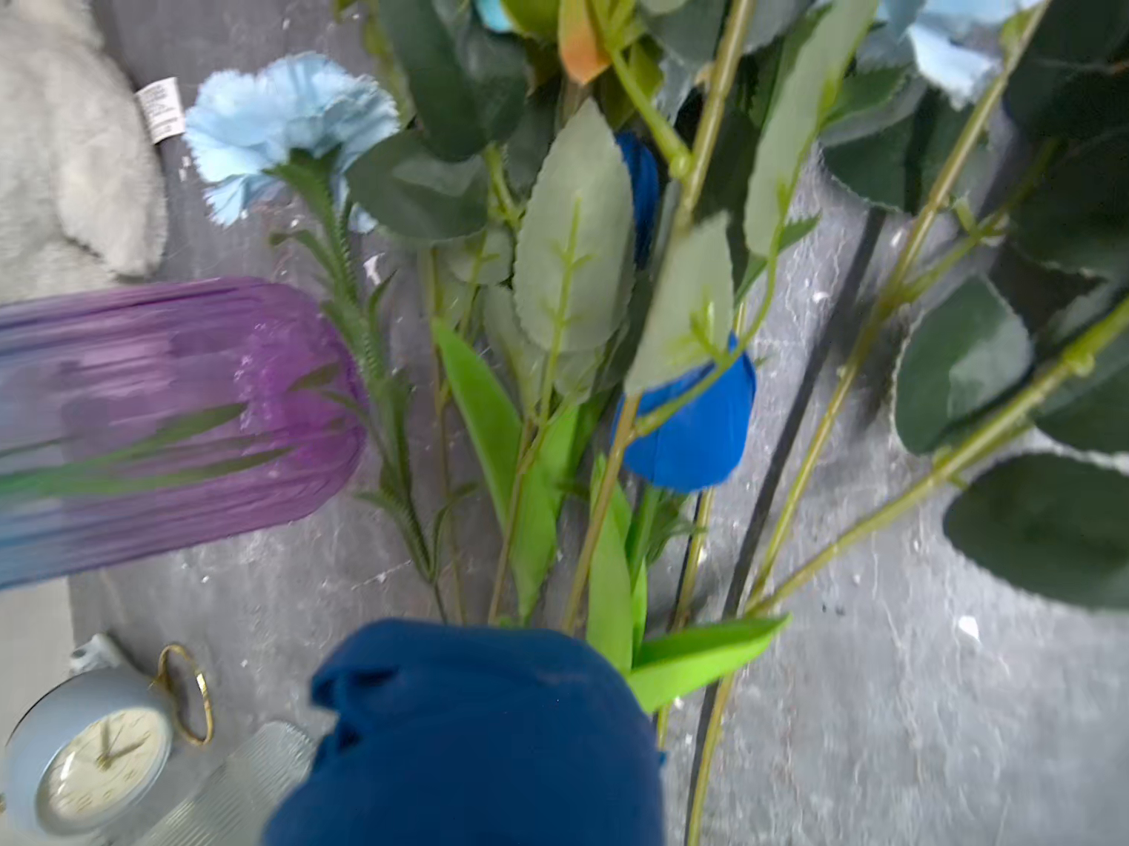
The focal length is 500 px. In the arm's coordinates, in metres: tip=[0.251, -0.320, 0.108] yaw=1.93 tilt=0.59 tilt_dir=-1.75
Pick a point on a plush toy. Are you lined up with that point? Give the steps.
Plush toy: pixel (4, 198)
Spot straight below the gripper: (605, 586)
Gap right in the picture ≈ -0.282 m
Gap up in the picture ≈ 0.123 m
Picture right, in the arm's axes = (cos(yaw), sin(yaw)) = (cos(1.93), sin(1.93)) = (-0.352, 0.936)
Picture up, in the arm's axes = (-sin(yaw), cos(yaw)) = (-0.936, -0.352)
Move = gap right · picture right + gap up · picture up = -0.282 · (-0.352, 0.936) + 0.123 · (-0.936, -0.352) = (-0.016, -0.307) m
New position = tip + move = (0.251, -0.320) + (-0.016, -0.307) = (0.235, -0.627) m
Length of the move = √((-0.016)² + (-0.307)²) = 0.307 m
Lined up (within 0.02 m)? 0.307 ≥ 0.02, so no
